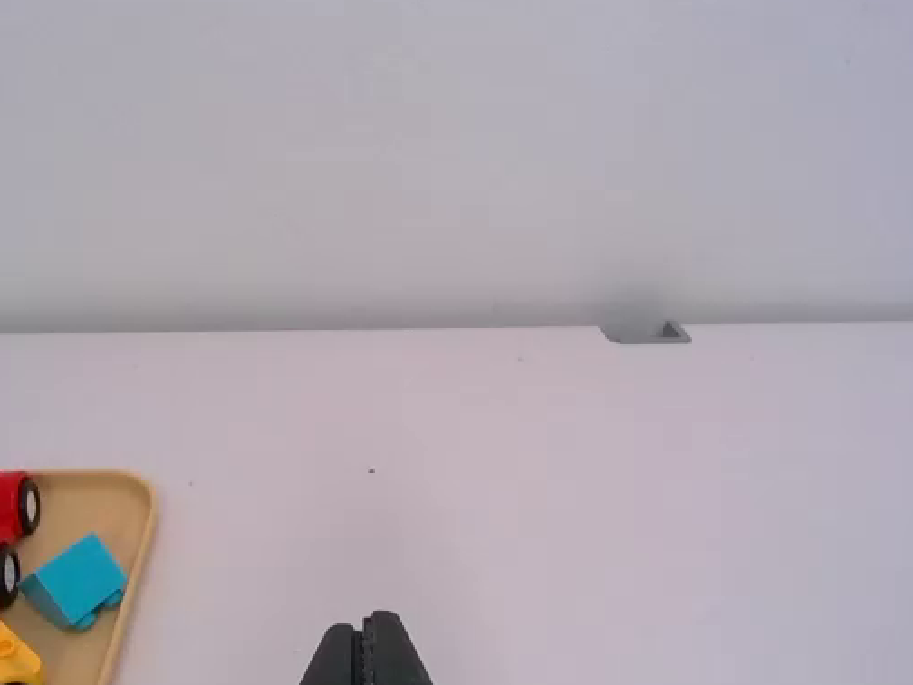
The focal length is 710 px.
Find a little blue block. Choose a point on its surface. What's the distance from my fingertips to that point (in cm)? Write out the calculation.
Where the fingertips would meet: pixel (363, 657), depth ~ 9.5 cm
Little blue block: pixel (80, 582), depth ~ 31.6 cm
Forward = object depth - fingertip depth = 31.6 - 9.5 = 22.1 cm
Right of the fingertips ~ -12.6 cm
Down from the fingertips ~ 4.7 cm
Straight-line distance = sqrt(forward**2 + right**2 + down**2) = sqrt(22.1**2 + (-12.6)**2 + 4.7**2) = 25.9 cm
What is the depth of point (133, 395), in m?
0.485
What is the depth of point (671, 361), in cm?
52.9
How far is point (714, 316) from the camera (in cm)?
60.7
